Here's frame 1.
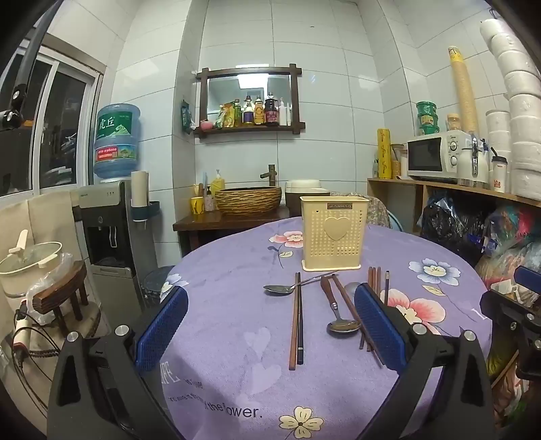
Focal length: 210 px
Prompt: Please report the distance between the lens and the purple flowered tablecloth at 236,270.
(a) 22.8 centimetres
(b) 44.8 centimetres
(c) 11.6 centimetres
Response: b

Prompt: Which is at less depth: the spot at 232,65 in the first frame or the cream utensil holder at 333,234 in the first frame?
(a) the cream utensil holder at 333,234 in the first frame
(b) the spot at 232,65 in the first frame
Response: a

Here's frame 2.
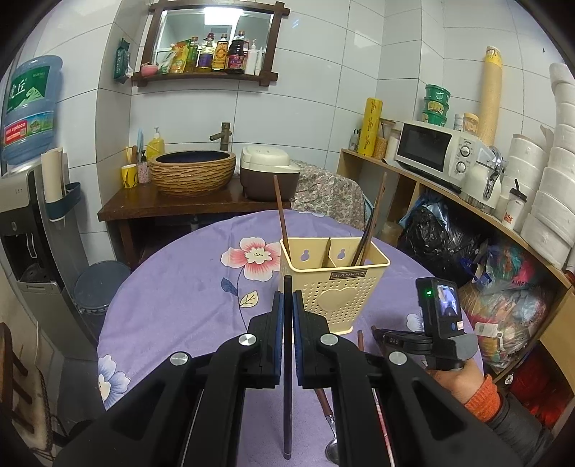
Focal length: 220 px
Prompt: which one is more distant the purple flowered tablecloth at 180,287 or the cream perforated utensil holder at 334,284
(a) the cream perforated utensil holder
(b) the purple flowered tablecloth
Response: b

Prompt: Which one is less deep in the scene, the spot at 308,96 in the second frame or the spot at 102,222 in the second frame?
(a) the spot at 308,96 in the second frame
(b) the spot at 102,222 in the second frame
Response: b

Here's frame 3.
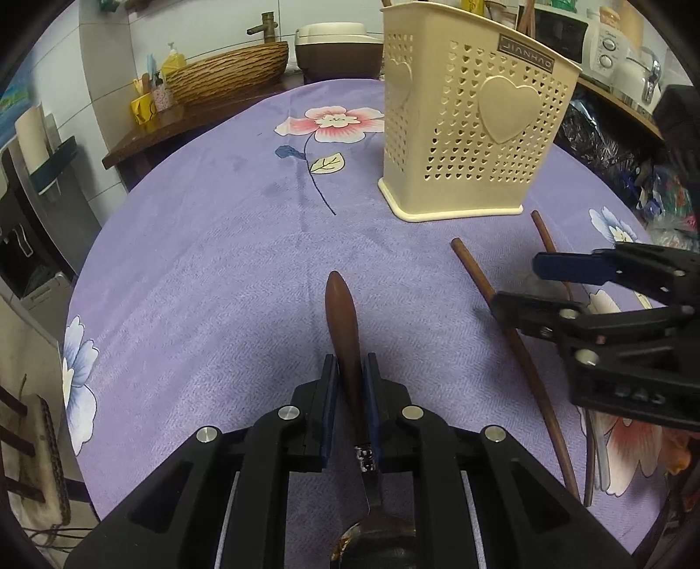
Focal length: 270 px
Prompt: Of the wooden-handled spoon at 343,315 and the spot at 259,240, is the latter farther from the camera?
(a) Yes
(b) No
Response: a

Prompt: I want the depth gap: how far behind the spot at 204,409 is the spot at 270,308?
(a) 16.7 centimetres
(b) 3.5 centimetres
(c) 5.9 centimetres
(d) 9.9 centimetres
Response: b

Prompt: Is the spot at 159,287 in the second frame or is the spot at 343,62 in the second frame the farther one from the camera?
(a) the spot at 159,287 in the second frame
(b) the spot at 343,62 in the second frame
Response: b

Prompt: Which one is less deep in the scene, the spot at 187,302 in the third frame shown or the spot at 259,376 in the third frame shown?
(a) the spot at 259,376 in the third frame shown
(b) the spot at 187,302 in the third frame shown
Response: a

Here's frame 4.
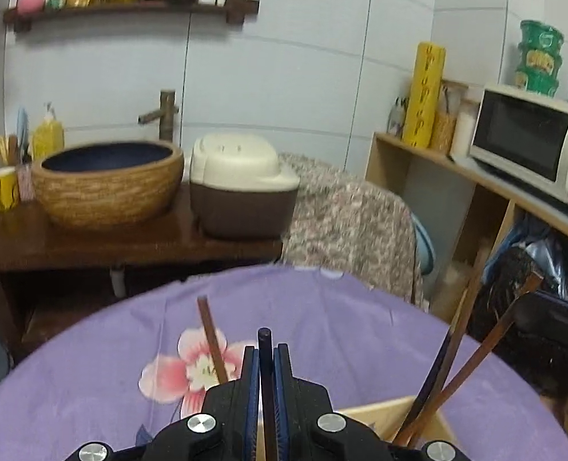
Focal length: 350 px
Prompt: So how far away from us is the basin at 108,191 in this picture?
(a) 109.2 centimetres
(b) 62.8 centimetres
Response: b

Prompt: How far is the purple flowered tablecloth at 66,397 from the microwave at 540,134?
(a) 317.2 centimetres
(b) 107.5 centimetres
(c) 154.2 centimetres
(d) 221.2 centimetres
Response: b

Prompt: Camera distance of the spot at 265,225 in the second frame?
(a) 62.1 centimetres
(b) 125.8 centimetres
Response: a

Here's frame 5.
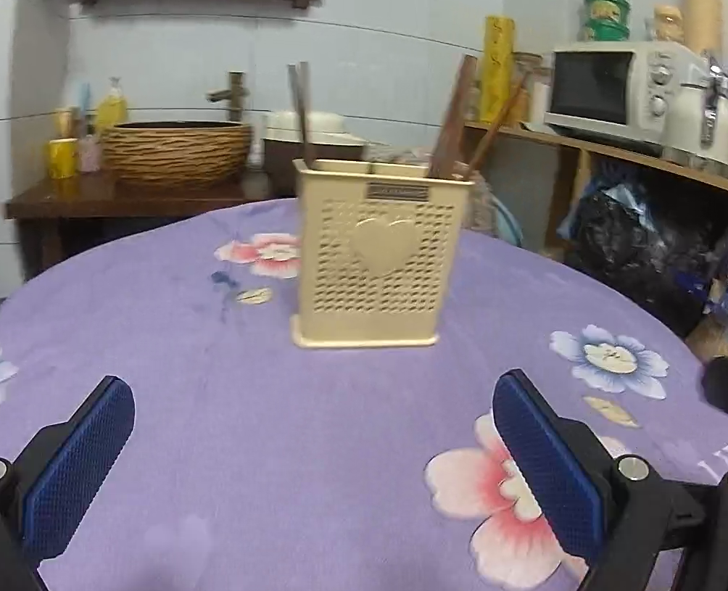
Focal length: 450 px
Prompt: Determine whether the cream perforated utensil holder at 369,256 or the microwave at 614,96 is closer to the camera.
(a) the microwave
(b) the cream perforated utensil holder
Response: b

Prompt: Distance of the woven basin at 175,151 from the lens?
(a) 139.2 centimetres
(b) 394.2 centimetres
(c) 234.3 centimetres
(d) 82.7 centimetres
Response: d

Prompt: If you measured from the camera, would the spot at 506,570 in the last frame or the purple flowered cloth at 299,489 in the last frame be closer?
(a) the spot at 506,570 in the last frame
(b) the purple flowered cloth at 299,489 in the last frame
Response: a

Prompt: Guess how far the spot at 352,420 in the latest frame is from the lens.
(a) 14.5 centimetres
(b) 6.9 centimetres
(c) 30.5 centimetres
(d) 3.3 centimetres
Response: c

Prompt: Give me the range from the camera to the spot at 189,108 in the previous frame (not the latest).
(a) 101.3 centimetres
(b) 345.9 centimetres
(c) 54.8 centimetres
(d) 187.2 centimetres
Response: a

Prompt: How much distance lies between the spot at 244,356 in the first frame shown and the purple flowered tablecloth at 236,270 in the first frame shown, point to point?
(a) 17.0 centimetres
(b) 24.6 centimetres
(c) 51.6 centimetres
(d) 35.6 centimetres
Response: b

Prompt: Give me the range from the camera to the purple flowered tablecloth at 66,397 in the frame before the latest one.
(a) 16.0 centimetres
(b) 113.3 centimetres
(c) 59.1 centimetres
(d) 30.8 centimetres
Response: d

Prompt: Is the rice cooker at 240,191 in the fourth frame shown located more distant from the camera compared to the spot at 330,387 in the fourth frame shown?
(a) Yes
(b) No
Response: a

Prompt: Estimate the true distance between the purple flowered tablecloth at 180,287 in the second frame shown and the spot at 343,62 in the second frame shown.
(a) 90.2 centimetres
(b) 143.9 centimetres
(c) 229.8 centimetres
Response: b

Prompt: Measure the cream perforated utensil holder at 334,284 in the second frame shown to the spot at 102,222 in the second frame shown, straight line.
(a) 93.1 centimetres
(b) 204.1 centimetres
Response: a

